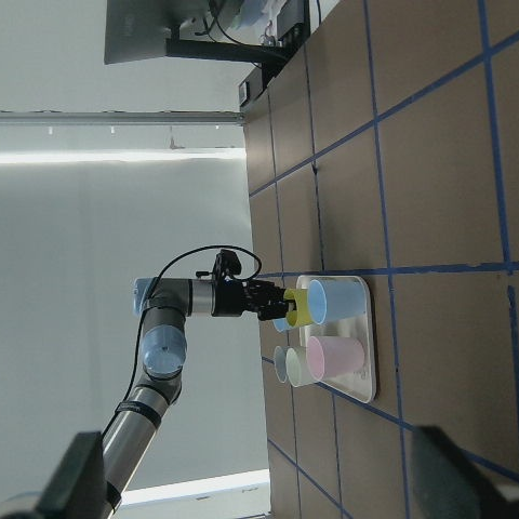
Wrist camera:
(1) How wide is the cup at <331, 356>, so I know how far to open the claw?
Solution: 0.067 m
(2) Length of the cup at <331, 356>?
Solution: 0.101 m
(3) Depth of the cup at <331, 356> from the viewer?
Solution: 0.856 m
